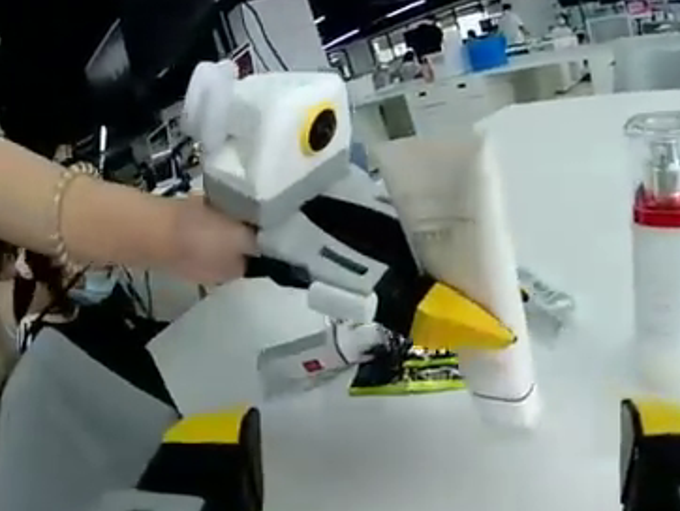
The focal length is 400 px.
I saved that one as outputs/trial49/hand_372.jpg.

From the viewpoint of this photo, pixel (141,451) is 0.326 m away.
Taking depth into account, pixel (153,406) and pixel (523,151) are 0.723 m apart.
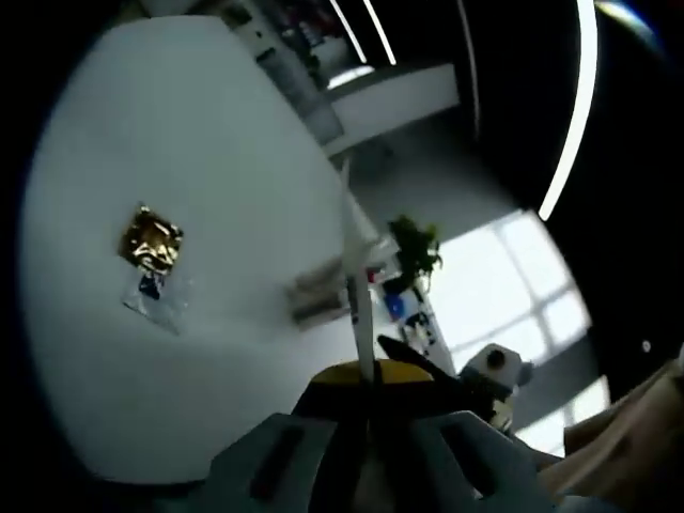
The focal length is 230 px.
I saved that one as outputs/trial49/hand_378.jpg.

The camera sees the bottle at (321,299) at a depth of 0.322 m.
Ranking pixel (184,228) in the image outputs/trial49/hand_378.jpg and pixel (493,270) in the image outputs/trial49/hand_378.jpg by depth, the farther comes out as pixel (493,270) in the image outputs/trial49/hand_378.jpg.
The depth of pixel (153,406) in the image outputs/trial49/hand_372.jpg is 0.386 m.
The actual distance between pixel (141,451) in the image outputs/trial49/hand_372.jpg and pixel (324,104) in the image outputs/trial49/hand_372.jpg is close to 0.362 m.
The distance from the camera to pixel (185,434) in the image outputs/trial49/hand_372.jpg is 0.093 m.
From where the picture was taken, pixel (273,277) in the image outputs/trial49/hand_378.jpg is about 0.328 m away.
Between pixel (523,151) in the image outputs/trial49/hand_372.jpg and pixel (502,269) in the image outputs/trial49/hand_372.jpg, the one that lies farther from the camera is pixel (523,151) in the image outputs/trial49/hand_372.jpg.
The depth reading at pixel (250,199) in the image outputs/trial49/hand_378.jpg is 0.344 m.
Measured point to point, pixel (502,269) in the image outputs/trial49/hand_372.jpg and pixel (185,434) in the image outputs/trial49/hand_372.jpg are 0.138 m apart.
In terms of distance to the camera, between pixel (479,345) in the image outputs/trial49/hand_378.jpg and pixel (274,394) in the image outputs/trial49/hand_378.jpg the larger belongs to pixel (479,345) in the image outputs/trial49/hand_378.jpg.
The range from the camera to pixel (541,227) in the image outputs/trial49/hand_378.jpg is 2.112 m.
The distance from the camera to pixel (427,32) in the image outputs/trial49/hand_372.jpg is 3.961 m.
